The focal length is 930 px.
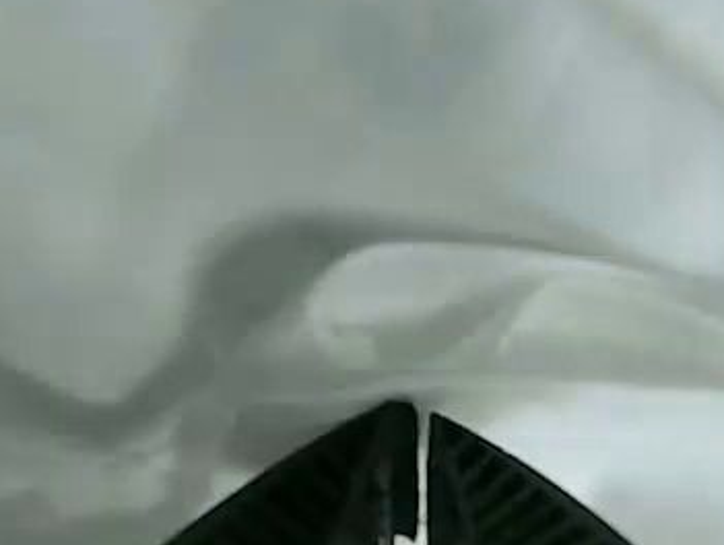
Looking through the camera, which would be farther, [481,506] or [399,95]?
[399,95]

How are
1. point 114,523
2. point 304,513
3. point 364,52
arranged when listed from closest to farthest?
1. point 304,513
2. point 364,52
3. point 114,523

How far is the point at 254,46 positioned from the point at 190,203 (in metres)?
0.027

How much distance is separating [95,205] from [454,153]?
5.8 cm

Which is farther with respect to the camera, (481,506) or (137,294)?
(137,294)

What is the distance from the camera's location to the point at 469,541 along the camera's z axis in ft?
0.342

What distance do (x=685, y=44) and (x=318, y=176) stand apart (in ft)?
0.194

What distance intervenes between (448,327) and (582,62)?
0.046m

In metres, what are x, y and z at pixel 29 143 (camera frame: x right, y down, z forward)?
(-0.052, -0.020, 0.153)

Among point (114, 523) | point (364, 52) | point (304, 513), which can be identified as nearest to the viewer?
point (304, 513)

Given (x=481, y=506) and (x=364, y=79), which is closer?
(x=481, y=506)

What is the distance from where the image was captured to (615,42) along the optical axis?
138 millimetres

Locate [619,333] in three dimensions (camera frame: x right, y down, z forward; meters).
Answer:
(0.042, 0.010, 0.150)

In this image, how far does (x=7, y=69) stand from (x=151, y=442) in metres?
0.066

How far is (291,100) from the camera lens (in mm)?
146

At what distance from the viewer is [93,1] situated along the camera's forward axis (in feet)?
0.476

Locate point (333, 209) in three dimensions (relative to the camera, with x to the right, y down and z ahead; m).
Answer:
(-0.005, -0.010, 0.151)

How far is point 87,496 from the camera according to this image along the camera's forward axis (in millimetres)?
173

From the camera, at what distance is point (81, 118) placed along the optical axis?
0.151 m

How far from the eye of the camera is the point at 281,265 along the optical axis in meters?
0.155

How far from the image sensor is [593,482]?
6.08 inches

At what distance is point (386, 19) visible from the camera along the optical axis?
0.462 feet
